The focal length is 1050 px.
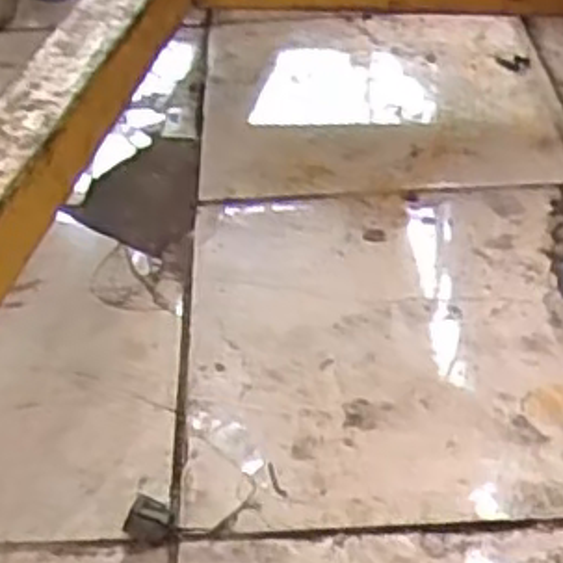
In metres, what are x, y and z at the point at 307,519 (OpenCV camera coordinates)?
(0.018, 0.169, 0.751)

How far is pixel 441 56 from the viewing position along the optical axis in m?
1.250

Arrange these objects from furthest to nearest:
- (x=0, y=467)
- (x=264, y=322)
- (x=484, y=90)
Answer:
1. (x=484, y=90)
2. (x=264, y=322)
3. (x=0, y=467)

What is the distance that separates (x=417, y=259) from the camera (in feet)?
3.143

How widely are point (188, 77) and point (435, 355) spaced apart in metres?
0.531

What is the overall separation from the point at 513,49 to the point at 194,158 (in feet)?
1.381

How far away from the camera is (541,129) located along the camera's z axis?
1112 mm

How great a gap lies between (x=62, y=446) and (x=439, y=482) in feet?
0.929

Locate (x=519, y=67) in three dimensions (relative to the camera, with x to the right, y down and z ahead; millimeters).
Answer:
(276, -248, 1213)

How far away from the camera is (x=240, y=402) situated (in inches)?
33.03

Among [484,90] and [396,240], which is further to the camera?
[484,90]

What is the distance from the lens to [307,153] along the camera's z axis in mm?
1091

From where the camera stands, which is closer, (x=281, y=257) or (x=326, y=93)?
(x=281, y=257)

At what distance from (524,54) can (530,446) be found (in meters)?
0.597

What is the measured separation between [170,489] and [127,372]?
12.9 cm

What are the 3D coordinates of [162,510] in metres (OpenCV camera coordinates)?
(-0.083, 0.160, 0.737)

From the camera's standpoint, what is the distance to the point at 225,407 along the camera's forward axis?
0.832 meters

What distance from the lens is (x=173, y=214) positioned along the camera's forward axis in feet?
3.382

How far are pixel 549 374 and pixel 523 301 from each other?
88mm

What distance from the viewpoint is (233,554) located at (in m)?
0.728

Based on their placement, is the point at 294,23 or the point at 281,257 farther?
the point at 294,23

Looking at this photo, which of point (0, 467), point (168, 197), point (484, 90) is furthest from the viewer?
point (484, 90)

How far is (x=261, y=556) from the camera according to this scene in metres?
0.727
